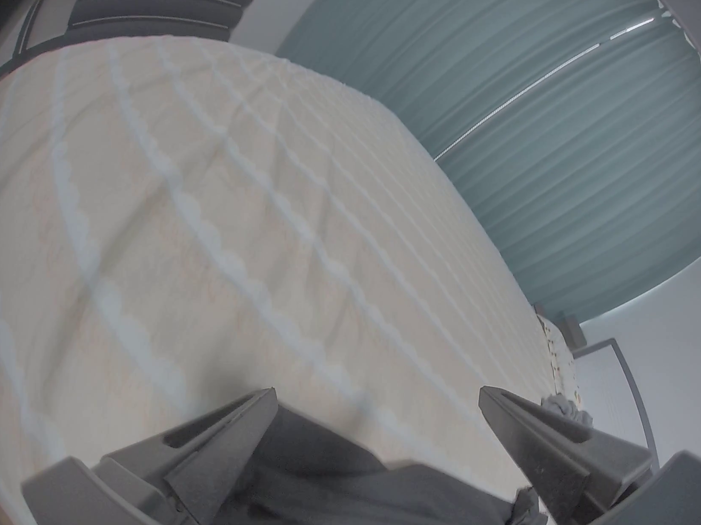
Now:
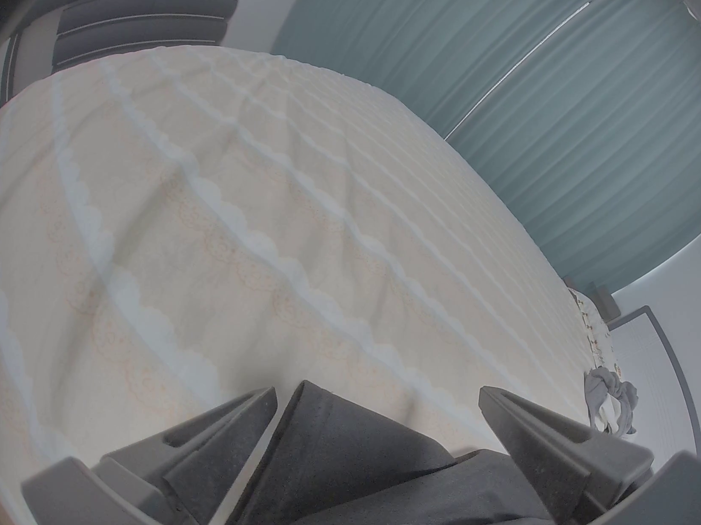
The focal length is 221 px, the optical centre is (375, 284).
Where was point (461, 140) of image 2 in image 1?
[451, 162]
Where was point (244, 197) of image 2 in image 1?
[223, 216]
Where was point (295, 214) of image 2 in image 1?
[267, 235]
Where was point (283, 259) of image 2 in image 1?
[251, 280]
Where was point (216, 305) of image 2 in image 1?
[188, 318]
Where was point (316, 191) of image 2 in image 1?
[291, 212]
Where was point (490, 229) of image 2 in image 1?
[462, 255]
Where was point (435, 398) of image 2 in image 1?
[378, 416]
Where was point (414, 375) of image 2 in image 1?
[360, 393]
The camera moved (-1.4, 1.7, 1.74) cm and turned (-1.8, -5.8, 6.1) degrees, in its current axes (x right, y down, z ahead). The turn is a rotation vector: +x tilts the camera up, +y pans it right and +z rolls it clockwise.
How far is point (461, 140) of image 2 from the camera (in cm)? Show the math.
Match in image 1: (451, 162)
Lens distortion: too large to triangulate
Depth by eye: about 114.8 cm
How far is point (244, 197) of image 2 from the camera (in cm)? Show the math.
Match in image 1: (223, 216)
Lens distortion: too large to triangulate
Depth by eye: about 13.8 cm
